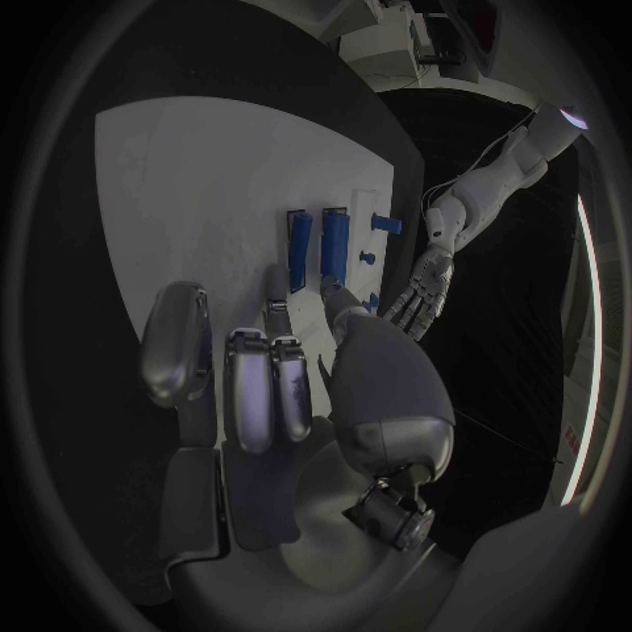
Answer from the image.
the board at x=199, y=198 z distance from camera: 3.3 inches
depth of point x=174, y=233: 3.1 inches
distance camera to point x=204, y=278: 4.0 inches
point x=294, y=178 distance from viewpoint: 5.2 inches
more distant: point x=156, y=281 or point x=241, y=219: Point x=241, y=219
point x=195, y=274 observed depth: 3.8 inches
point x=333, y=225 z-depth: 5.8 inches
